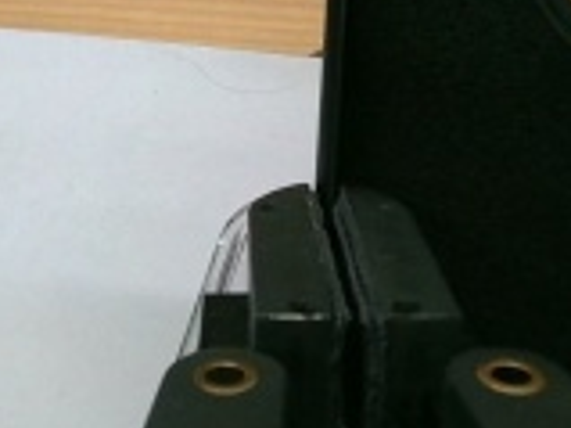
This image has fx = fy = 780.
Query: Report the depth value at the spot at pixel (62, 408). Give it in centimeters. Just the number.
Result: 17.4
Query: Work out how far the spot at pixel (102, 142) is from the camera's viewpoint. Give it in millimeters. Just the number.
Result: 233
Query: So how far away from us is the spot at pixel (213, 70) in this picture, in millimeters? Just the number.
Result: 252
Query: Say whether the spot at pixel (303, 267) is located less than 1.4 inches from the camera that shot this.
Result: Nope.
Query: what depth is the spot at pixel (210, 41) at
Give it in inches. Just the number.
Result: 11.7
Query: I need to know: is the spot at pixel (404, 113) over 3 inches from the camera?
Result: Yep.
